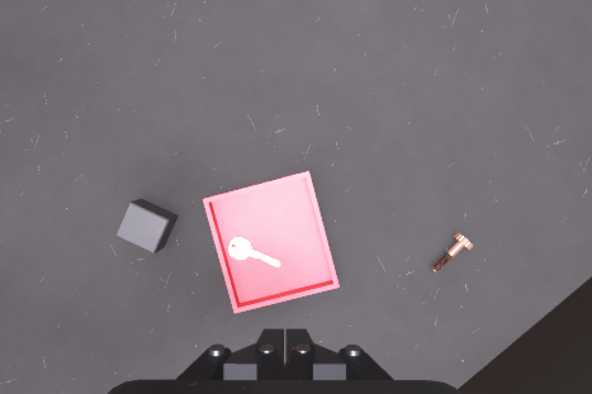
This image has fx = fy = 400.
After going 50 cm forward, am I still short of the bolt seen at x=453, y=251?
No

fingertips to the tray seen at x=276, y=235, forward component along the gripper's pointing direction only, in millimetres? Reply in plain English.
The remaining forward travel before the fingers are even with the tray seen at x=276, y=235 is 262 mm.

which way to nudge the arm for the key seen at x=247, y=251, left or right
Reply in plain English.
Relative to the gripper, the key seen at x=247, y=251 is on the left.

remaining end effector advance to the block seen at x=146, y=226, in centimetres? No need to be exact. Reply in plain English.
Projected onto the approach axis, the distance from the fingertips to the block seen at x=146, y=226 comes to 24 cm.

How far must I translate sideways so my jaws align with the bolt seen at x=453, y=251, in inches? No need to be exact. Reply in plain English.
The horizontal offset in the image from the tool tip to the bolt seen at x=453, y=251 is 6 in to the right.

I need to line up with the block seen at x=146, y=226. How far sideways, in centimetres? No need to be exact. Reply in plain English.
The off-center distance of the block seen at x=146, y=226 from the gripper centerline is 13 cm to the left.

